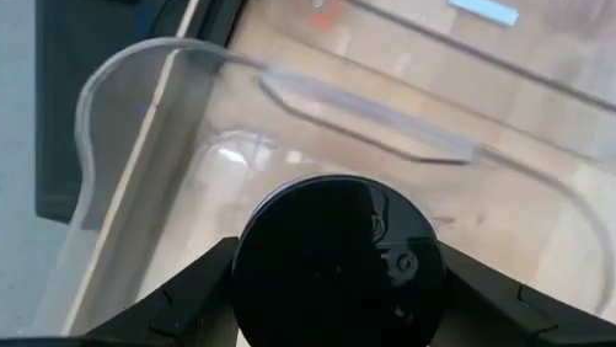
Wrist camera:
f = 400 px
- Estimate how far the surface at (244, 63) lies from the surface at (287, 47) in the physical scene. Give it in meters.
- They're about 0.026 m apart.
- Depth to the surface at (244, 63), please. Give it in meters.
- I'd say 0.220 m.
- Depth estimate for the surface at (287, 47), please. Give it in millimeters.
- 223 mm or so.
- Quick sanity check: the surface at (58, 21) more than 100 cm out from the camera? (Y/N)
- N
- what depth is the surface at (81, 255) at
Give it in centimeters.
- The surface at (81, 255) sits about 21.2 cm away.
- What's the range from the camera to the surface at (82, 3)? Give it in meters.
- About 0.564 m from the camera.
